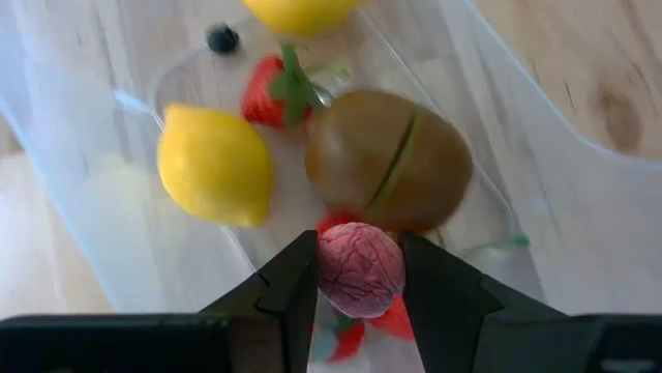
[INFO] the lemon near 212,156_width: 4 centimeters
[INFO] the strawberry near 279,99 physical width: 3 centimeters
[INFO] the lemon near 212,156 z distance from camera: 13 centimeters
